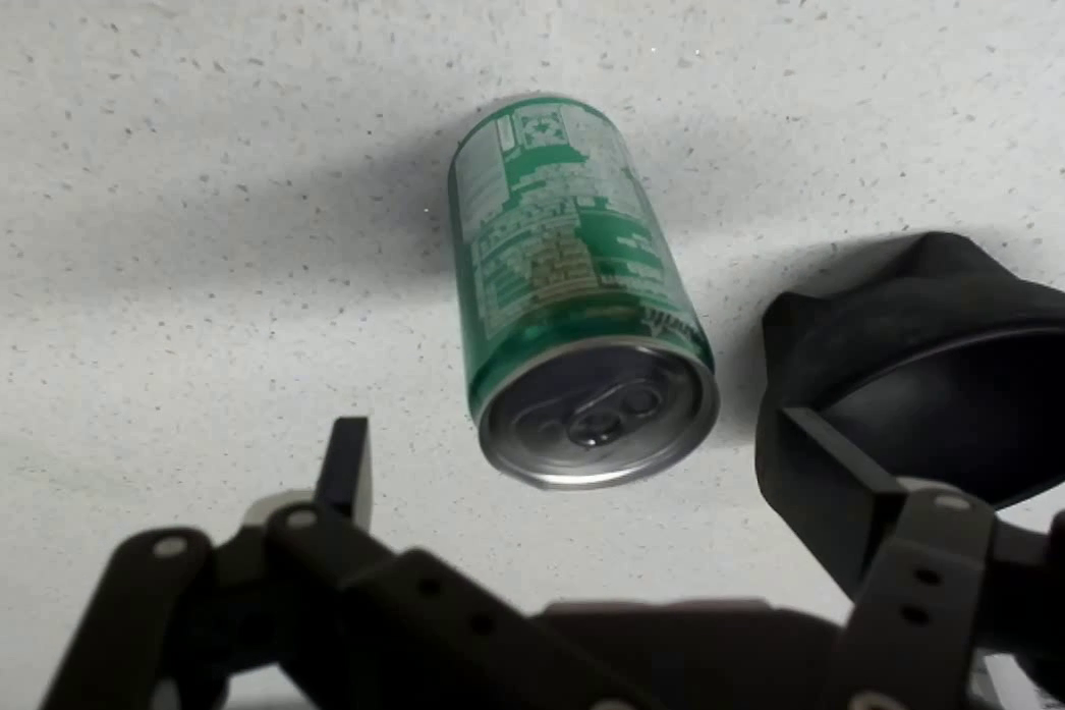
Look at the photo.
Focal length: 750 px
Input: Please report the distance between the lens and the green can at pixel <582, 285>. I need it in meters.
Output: Approx. 0.159 m.
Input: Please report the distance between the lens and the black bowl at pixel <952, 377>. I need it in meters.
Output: Approx. 0.272 m.
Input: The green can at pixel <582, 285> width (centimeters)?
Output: Approx. 5.2 cm.
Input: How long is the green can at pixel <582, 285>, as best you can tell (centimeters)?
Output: Approx. 10.9 cm.
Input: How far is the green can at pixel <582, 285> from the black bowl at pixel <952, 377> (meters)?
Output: Approx. 0.195 m.
